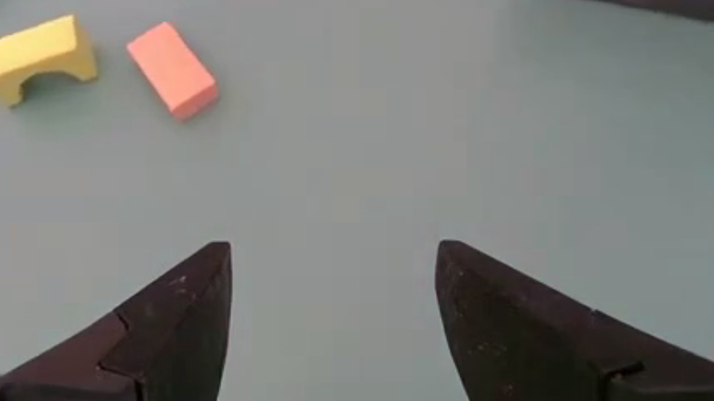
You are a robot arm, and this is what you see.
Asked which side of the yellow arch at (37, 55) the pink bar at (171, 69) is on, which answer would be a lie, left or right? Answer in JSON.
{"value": "left"}
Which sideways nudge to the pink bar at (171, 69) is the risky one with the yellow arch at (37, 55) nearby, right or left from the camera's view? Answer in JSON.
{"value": "left"}
